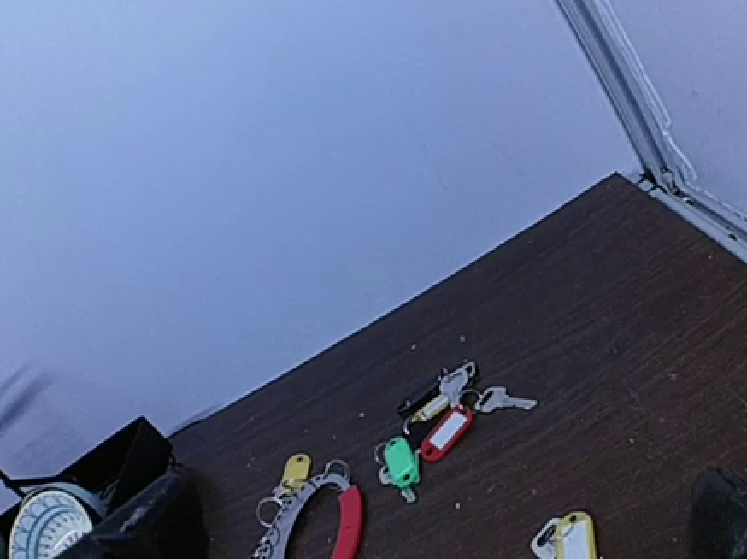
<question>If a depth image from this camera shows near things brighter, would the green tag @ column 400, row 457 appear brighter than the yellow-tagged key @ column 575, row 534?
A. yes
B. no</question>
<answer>B. no</answer>
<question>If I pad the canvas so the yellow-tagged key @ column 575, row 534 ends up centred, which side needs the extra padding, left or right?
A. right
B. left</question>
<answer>A. right</answer>
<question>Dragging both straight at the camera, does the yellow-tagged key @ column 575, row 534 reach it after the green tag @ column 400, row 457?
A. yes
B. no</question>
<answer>B. no</answer>
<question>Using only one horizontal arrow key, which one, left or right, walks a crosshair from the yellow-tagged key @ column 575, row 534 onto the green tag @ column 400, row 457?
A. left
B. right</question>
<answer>A. left</answer>
